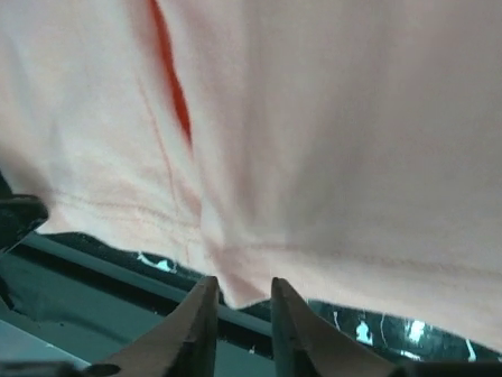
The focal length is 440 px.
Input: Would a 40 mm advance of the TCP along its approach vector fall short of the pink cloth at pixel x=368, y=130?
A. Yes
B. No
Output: B
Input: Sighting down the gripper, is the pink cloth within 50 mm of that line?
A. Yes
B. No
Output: B
